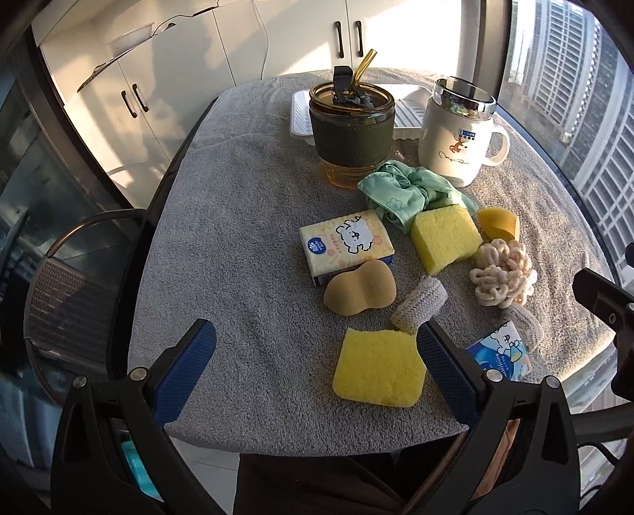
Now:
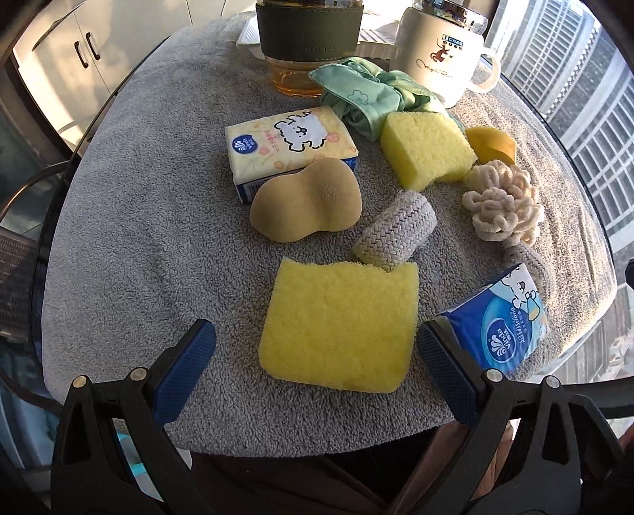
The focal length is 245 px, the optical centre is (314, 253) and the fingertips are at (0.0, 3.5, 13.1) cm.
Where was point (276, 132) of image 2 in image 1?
[338, 236]
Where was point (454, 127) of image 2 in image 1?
[466, 215]
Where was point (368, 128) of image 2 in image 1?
[401, 225]
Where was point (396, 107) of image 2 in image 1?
[422, 207]
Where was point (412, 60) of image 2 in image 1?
[435, 152]
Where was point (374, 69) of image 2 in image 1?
[405, 170]
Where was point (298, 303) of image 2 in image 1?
[356, 354]
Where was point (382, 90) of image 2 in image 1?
[412, 195]
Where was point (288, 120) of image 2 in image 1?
[345, 225]
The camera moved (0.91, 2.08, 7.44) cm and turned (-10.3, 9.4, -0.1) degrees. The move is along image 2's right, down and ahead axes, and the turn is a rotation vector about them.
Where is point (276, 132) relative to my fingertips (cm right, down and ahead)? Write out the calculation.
In image 1: (338, 236)
Lens distortion: too large to triangulate
Depth by eye ~ 13.7 cm
Right of the camera ~ -2.3 cm
Down from the camera ~ -7.4 cm
Offset = (right, down, depth) - fingertips = (-2.3, -7.4, 13.7) - (0.0, 3.5, 13.1) = (-2.3, -10.9, 0.6) cm
Would the fingertips close on that exact spot? no
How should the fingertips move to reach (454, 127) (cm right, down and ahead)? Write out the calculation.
In image 1: (466, 215)
Lens distortion: too large to triangulate
Depth by eye ~ 14.8 cm
Right of the camera ~ 10.8 cm
Down from the camera ~ -9.7 cm
Offset = (right, down, depth) - fingertips = (10.8, -9.7, 14.8) - (0.0, 3.5, 13.1) = (10.8, -13.2, 1.7) cm
Would the fingertips close on that exact spot? no
